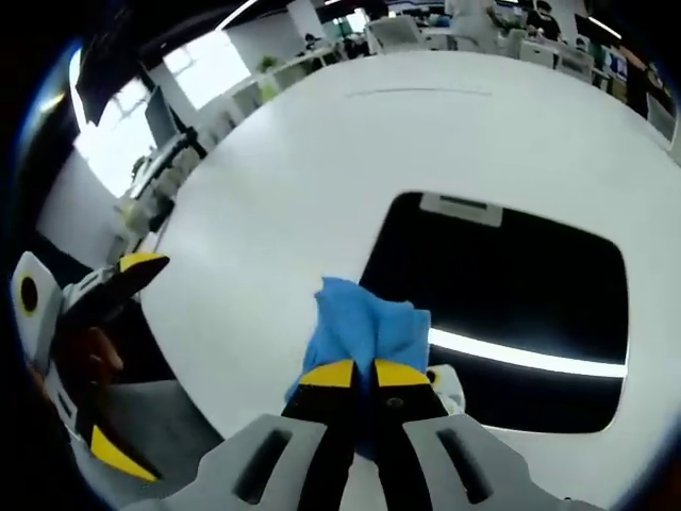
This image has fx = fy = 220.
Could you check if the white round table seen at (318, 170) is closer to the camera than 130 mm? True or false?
False.
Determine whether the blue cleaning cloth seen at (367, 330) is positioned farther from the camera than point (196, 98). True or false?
False.
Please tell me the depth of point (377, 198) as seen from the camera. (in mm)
It's roughly 203 mm from the lens.
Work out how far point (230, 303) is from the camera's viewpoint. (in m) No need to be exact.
Approximately 0.19 m.
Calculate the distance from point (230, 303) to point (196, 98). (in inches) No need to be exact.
roughly 200 in
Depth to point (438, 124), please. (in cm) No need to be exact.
About 24 cm.
